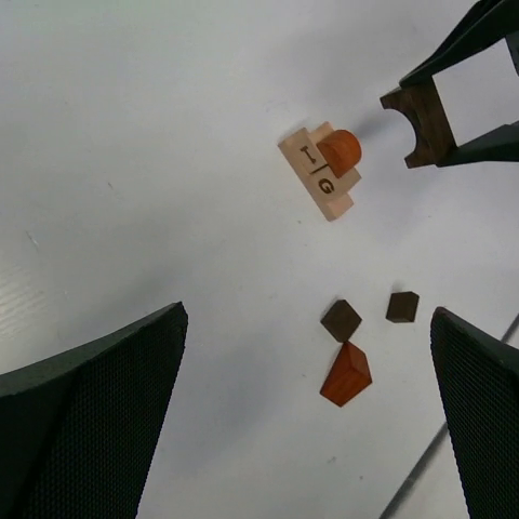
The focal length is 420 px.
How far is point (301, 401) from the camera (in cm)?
37.8
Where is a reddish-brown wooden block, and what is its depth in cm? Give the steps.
Position in the image: (349, 377)
Edges: (337, 405), (363, 351)
Span in the image = sqrt((363 - 337)^2 + (405 - 351)^2) = 60 px
Actual span ≈ 5.6 cm
Depth = focal length * actual span / span in the image = 420 * 5.6 / 60 = 39.2 cm
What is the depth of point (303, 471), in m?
0.370
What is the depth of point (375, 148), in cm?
47.3
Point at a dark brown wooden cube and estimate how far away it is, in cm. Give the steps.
Position in the image: (402, 307)
Edges: (399, 322), (406, 292)
Span in the image = sqrt((406 - 399)^2 + (322 - 292)^2) = 31 px
Actual span ≈ 3.3 cm
Depth = focal length * actual span / span in the image = 420 * 3.3 / 31 = 44.7 cm
